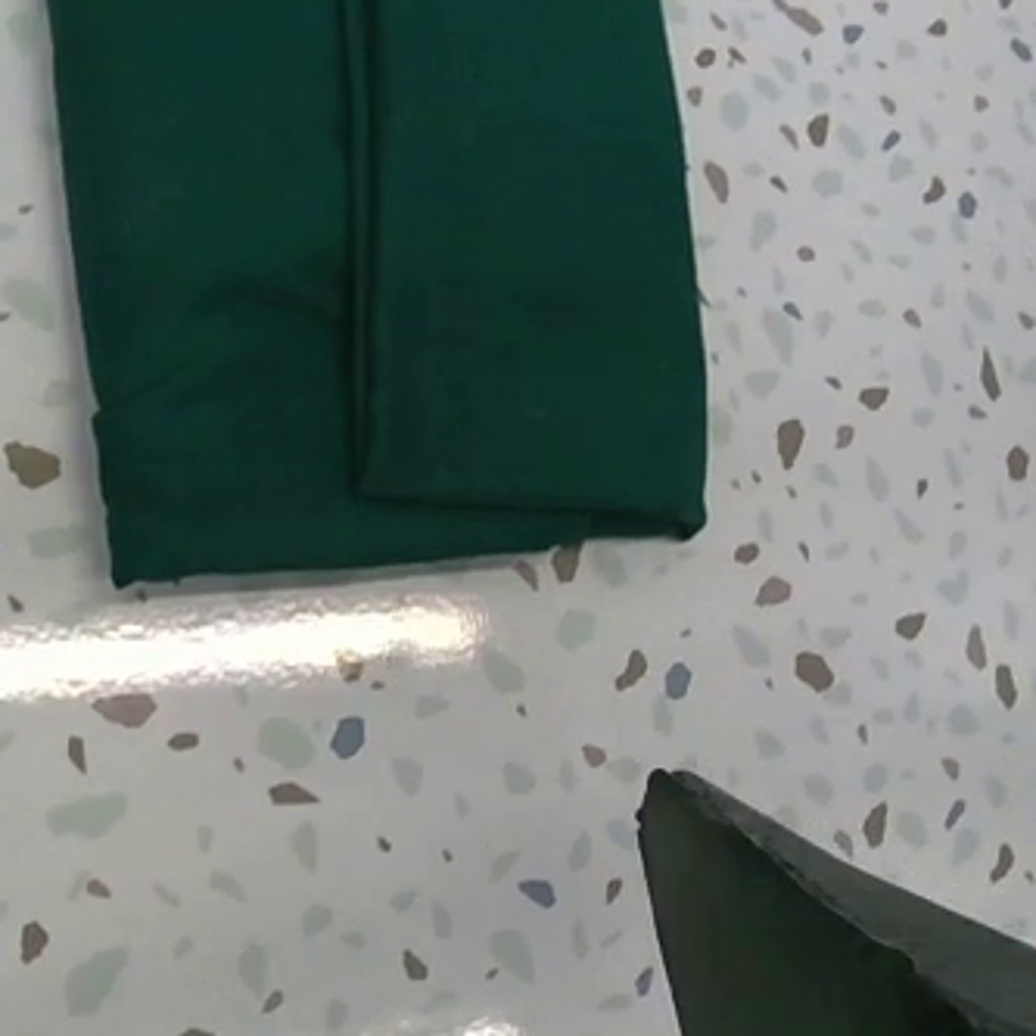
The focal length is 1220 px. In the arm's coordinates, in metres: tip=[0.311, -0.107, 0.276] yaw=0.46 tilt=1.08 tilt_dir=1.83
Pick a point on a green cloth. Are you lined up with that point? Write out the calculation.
Green cloth: at (368, 85)
Going straight down, the gripper lands at: (34, 818)
Offset right in the image: about 0.101 m
Offset up in the image: about 0.265 m
Image right, in the arm's axes = (cos(yaw), sin(yaw)) = (cos(0.46), sin(0.46)) = (0.896, 0.444)
Image up, in the arm's axes = (-sin(yaw), cos(yaw)) = (-0.444, 0.896)
Move = offset right * image right + offset up * image up = 0.101 * (0.896, 0.444) + 0.265 * (-0.444, 0.896) = (-0.027, 0.282) m
Goal = tip + move = (0.311, -0.107) + (-0.027, 0.282) = (0.284, 0.175) m
Length of the move = sqrt((-0.027)^2 + 0.282^2) = 0.283 m
Lined up (within 0.02 m)? 0.283 >= 0.02, so no
